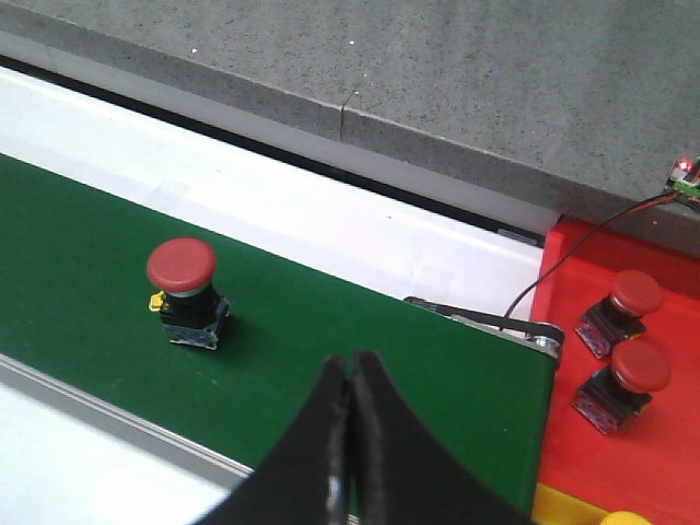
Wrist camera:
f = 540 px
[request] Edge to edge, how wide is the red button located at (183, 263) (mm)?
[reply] 36 millimetres.
